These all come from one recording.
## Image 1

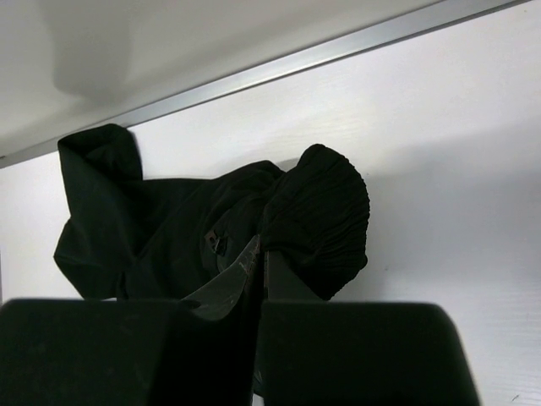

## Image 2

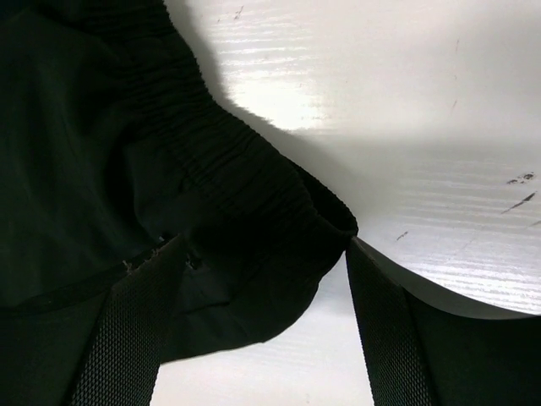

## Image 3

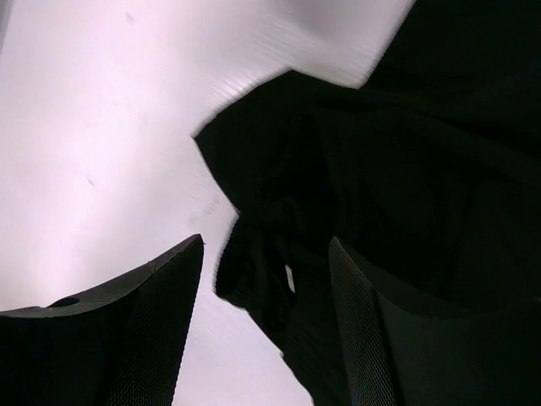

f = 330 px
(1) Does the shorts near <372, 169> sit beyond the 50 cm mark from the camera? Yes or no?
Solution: No
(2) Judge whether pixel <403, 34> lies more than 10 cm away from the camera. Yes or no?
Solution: Yes
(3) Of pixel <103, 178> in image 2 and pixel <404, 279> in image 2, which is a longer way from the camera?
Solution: Pixel <103, 178> in image 2
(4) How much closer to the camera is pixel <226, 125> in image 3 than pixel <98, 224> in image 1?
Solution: 13.6 cm
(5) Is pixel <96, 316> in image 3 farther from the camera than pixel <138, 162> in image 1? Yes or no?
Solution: No
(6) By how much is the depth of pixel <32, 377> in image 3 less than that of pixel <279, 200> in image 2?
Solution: 11.1 cm
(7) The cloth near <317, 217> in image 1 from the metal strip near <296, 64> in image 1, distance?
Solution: 26.4 cm
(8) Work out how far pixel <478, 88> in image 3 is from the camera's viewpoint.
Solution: 22.0 cm
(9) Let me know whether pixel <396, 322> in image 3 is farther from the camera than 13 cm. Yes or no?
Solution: No
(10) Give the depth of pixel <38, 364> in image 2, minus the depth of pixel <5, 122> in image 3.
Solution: -32.2 cm
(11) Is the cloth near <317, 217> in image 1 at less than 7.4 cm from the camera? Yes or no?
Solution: No
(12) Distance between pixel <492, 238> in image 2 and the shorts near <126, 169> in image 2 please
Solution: 18.7 cm
